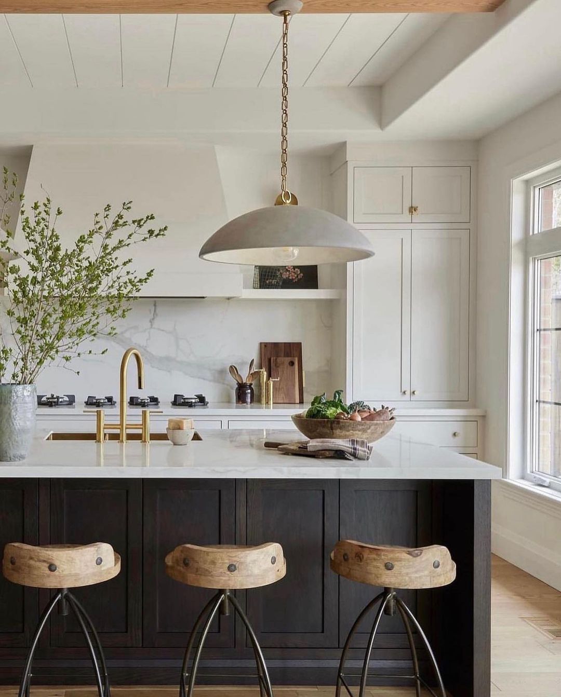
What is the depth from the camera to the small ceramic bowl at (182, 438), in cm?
280.7
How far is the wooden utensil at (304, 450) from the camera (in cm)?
261.5
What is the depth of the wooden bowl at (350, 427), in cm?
263.5
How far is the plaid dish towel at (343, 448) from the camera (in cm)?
252.1
